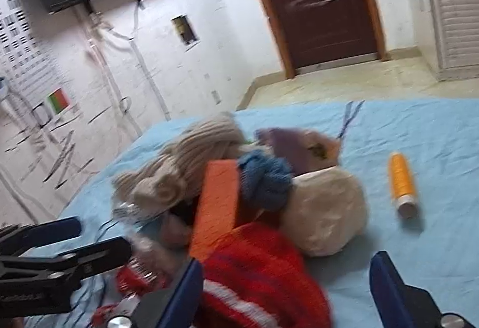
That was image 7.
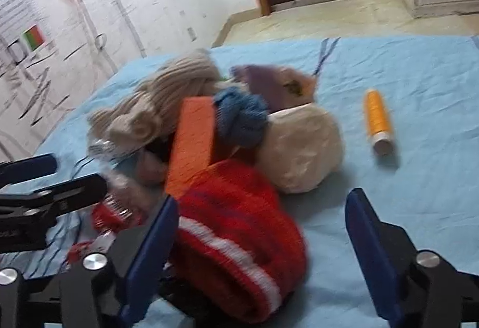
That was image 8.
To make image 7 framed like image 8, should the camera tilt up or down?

Down.

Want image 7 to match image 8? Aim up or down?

Down.

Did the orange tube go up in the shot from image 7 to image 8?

Yes.

